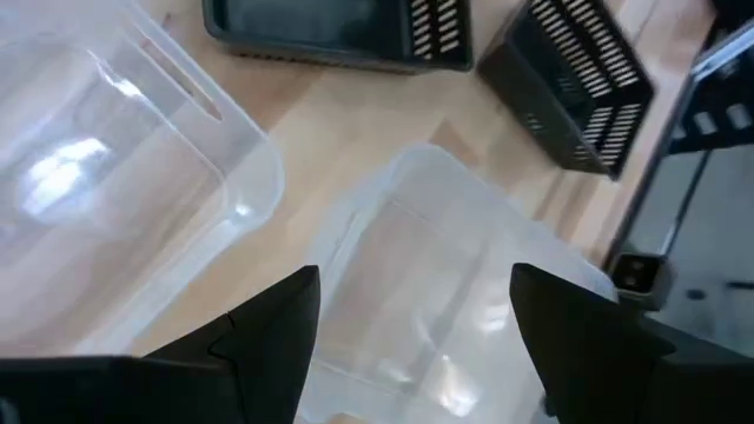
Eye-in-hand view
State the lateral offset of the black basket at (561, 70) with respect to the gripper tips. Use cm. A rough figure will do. 16 cm right
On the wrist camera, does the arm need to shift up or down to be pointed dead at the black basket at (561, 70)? up
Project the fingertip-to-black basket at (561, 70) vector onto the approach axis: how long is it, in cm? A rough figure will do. 30 cm
